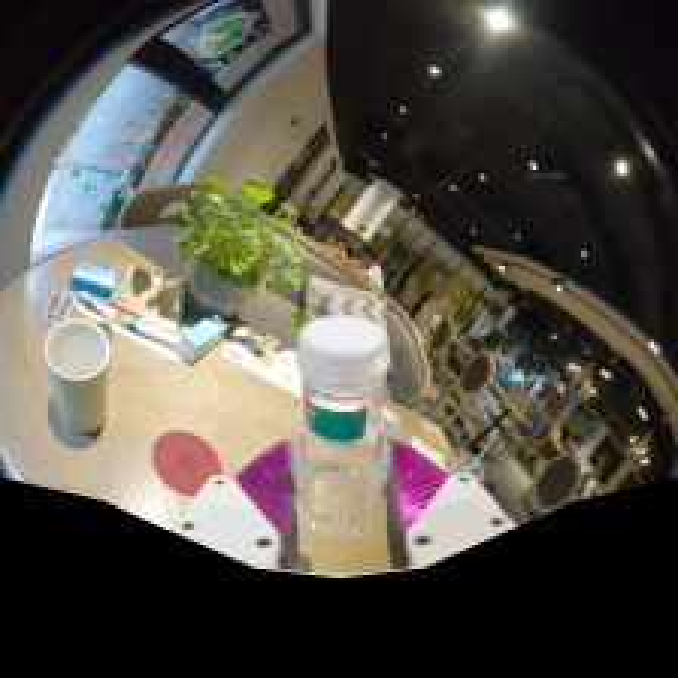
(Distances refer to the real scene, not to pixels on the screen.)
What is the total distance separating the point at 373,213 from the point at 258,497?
5464 mm

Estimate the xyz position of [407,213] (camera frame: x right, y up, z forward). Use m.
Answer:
(1.595, 2.948, 5.633)

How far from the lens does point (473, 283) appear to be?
571.0 centimetres

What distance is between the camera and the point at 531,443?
133.63 inches

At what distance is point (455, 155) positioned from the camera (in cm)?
277.4

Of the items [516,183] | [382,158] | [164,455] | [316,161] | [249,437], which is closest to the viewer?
[164,455]

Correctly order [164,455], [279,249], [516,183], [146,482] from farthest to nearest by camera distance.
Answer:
[516,183]
[279,249]
[164,455]
[146,482]

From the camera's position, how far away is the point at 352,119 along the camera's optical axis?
2.992 metres

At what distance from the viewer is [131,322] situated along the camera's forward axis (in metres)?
0.333

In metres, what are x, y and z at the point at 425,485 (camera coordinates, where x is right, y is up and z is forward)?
(0.036, -0.062, 0.095)

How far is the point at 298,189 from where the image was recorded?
13.920 feet

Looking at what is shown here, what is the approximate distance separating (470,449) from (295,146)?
4297mm

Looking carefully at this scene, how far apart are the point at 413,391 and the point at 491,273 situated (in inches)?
225.66

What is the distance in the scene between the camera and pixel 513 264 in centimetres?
419.4

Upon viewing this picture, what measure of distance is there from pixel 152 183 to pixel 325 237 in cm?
304.2

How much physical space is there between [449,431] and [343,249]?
2.697 metres

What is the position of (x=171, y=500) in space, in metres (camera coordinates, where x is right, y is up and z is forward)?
(-0.178, -0.172, 0.193)

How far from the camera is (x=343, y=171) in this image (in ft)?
17.366

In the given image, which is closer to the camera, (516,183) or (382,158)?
(516,183)

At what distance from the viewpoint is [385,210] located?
4.844 metres

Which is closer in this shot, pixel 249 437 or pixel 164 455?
pixel 164 455

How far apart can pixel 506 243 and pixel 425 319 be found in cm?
244.8

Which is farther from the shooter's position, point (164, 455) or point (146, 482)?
point (164, 455)
